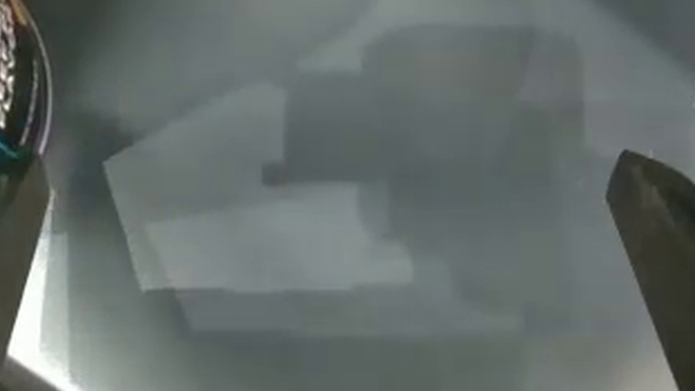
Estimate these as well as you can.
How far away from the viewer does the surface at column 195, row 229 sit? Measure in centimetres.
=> 15.0cm.
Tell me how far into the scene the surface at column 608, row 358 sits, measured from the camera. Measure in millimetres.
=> 169mm.
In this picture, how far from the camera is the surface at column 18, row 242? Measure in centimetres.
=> 10.9cm.
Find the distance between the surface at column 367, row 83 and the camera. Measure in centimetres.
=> 16.4cm.
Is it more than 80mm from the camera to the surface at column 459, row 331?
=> Yes.
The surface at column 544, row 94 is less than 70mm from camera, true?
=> No.
